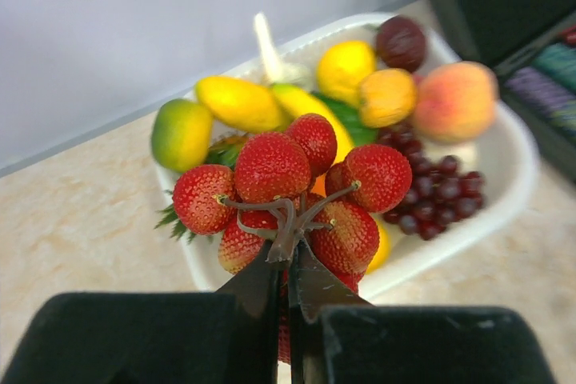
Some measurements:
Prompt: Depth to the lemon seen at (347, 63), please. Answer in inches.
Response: 15.0 in

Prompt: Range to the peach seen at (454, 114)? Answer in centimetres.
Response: 31.6 cm

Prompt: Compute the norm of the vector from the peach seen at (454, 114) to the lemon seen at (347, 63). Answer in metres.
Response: 0.129 m

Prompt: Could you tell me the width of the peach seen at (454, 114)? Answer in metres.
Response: 0.072 m

